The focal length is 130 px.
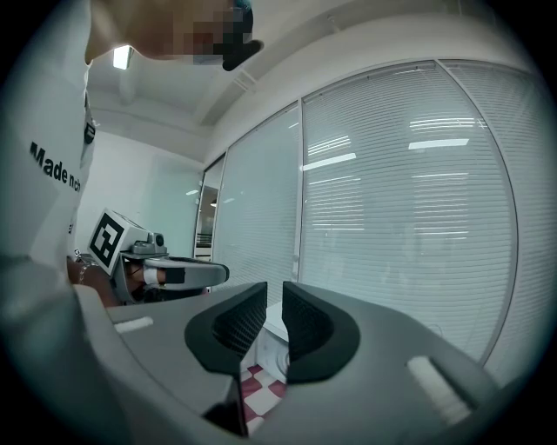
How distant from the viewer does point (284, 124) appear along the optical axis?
1023 mm

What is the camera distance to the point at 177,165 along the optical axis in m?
2.054

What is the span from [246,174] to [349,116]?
1016mm

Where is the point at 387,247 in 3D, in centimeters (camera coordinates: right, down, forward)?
(47.3, 11.8, 47.0)

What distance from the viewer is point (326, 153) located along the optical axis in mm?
724

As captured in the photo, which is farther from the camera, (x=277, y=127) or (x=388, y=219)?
(x=277, y=127)

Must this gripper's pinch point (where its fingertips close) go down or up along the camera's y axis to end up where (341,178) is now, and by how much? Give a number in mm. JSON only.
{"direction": "up", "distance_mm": 277}

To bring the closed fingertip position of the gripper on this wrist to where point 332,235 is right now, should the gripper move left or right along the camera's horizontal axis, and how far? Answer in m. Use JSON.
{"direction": "right", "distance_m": 0.279}

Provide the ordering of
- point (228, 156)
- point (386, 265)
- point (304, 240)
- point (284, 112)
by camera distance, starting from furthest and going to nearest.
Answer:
point (228, 156) > point (284, 112) > point (304, 240) > point (386, 265)

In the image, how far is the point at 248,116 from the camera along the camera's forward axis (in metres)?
1.546

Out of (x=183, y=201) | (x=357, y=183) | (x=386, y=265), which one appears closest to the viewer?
(x=386, y=265)

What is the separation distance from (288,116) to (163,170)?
2369mm

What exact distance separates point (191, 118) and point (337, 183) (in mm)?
3511

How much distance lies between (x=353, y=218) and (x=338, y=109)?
0.771 m

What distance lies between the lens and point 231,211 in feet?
4.449

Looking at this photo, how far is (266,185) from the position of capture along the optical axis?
1.034 metres

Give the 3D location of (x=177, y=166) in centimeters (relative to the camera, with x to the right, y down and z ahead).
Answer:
(-196.1, -103.9, 205.9)

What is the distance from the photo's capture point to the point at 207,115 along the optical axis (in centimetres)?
227.0

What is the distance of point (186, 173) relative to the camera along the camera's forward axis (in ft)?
7.256

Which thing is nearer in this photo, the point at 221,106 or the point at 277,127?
the point at 277,127

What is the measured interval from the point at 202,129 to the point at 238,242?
3.006 meters

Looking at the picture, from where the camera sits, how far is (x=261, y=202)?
1043 mm

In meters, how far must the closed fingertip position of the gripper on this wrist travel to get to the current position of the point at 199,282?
0.094

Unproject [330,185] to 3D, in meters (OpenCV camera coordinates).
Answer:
(0.282, -0.191, 0.681)

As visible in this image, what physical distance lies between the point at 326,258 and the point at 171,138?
335.3 cm

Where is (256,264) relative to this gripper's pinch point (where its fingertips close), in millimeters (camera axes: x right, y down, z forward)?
(-166, 290, 867)

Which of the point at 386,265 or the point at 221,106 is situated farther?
the point at 221,106
